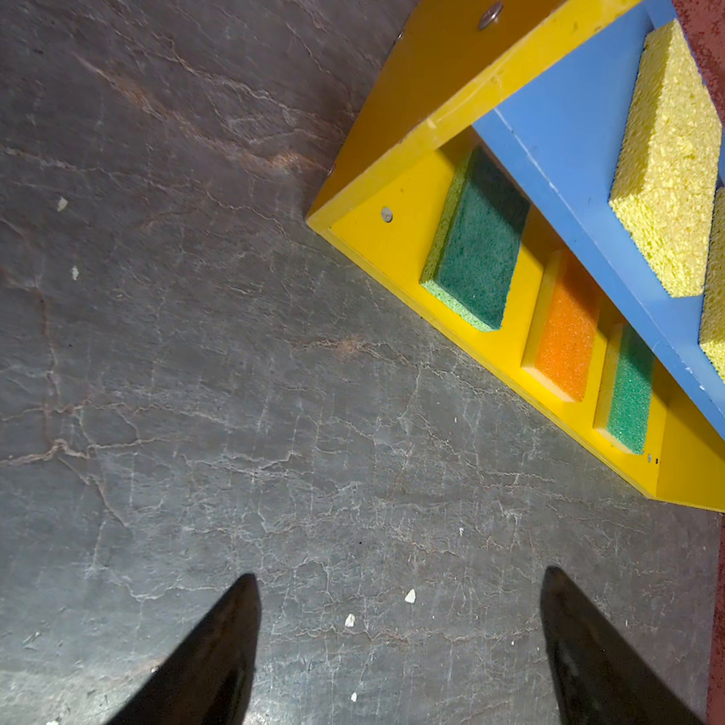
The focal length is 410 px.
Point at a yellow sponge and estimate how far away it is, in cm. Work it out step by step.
Location: (669, 159)
Edge pixels: (653, 270), (682, 33)
Span in pixels = √((682 − 653)² + (270 − 33)²) = 239 px
Actual span ≈ 12.5 cm
Depth = focal length × actual span / span in pixels = 410 × 12.5 / 239 = 21.4 cm
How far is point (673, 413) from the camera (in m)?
0.519
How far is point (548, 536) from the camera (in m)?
0.384
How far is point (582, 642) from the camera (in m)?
0.073
